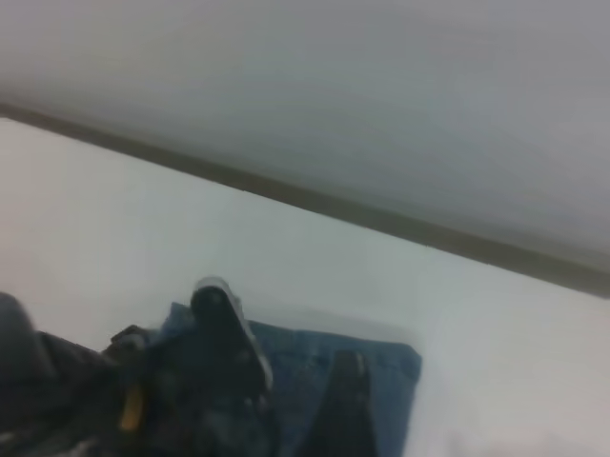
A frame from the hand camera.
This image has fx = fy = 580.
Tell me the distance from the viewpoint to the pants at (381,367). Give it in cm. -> I'd say 56.4cm.
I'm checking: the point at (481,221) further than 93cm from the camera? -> No.
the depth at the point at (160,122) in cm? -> About 76.4cm from the camera.
